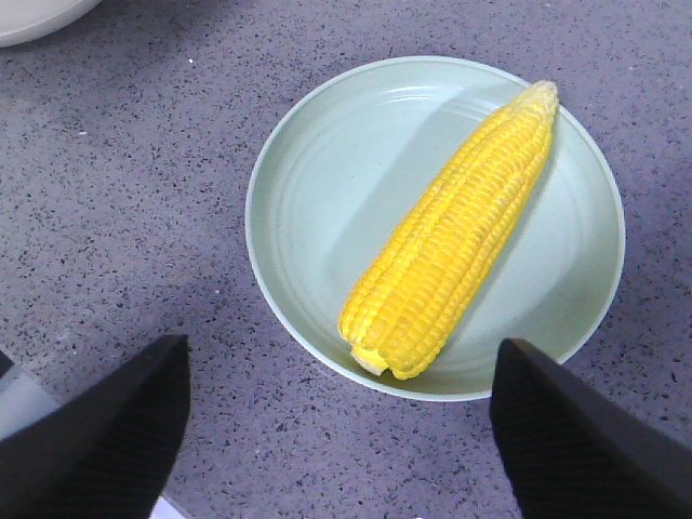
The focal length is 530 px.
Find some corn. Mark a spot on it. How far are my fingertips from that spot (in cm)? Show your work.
Where the fingertips would meet: pixel (347, 373), depth ≈ 12.0 cm
Corn: pixel (402, 310), depth ≈ 24.1 cm
Ahead = object depth - fingertip depth = 24.1 - 12.0 = 12.1 cm
Right of the fingertips ≈ 2.5 cm
Down from the fingertips ≈ 0.2 cm
Total distance = √(ahead² + right² + down²) = √(12.1² + 2.5² + 0.2²) = 12.4 cm
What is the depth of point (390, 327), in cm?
23.9
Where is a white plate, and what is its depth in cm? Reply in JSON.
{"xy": [351, 157], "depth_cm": 31.6}
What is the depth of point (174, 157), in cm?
32.6
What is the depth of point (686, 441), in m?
0.27
